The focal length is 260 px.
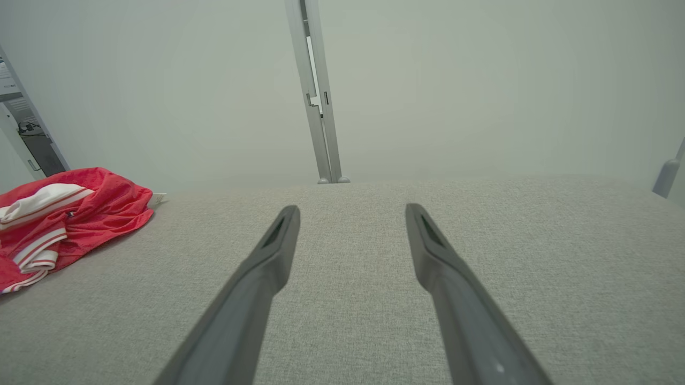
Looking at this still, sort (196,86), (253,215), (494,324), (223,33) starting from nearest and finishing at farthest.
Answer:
1. (494,324)
2. (253,215)
3. (223,33)
4. (196,86)

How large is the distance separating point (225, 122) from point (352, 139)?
1.308ft

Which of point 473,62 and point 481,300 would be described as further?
point 473,62

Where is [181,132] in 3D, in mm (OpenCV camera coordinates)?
(-523, -194, 852)

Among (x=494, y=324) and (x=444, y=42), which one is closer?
(x=494, y=324)

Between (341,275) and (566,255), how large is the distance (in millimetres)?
235

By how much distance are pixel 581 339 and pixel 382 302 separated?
0.512 feet

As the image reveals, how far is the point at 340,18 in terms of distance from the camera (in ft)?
2.12

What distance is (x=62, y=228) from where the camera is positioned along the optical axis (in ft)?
1.23

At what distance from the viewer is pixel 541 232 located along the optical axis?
0.30m

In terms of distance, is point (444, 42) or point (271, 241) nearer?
point (271, 241)

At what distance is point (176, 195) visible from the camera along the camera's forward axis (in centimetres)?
57.0

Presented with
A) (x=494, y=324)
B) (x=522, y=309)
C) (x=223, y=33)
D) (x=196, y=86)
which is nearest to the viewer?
(x=494, y=324)

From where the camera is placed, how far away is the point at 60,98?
85.1cm

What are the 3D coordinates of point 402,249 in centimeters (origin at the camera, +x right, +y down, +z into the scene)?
(7.0, 6.6, 30.3)

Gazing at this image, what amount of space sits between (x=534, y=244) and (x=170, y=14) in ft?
3.14

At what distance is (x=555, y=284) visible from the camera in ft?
0.78

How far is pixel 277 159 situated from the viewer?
33.45 inches

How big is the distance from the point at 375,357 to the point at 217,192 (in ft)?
1.53

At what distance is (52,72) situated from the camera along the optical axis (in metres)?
0.81

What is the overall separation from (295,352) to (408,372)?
0.09 metres

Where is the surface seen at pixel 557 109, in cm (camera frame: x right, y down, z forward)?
(56.0, -21.5, 66.6)

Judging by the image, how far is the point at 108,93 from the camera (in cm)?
82.1
